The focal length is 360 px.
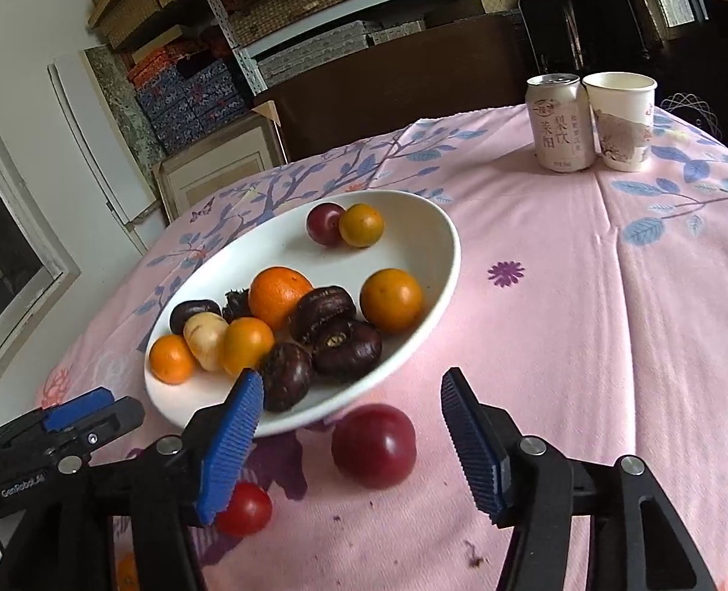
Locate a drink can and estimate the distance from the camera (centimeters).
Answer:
(557, 128), 27.0 centimeters

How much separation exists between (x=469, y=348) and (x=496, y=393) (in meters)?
0.035

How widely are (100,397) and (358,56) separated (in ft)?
3.663

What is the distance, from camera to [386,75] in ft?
3.152

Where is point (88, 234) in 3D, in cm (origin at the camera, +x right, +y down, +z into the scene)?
(-105.8, -22.6, 108.9)

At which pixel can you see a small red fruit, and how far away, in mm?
(245, 509), 143 mm

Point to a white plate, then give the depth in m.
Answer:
(409, 234), 0.281 m

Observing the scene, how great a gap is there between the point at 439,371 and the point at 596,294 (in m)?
0.107

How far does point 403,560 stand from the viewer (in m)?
0.125

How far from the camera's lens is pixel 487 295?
22.5cm

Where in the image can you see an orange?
(128, 580)

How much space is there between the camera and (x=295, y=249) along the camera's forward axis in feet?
1.141

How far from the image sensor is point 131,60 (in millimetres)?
1122

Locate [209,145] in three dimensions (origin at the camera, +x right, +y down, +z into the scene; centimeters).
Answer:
(-57.8, -56.4, 119.5)

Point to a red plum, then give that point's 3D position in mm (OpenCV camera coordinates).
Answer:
(374, 446), at (5, 63, 142)

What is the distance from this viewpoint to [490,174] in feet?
1.115

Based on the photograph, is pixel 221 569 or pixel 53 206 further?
pixel 53 206

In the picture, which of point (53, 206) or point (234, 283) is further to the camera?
point (53, 206)

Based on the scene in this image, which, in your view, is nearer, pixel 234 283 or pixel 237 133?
pixel 234 283

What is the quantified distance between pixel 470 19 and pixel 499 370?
1.053 meters

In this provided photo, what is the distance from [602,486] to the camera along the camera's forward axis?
0.064 meters

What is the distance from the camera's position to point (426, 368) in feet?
0.661

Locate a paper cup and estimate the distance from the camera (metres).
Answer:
[621, 128], 0.232 metres
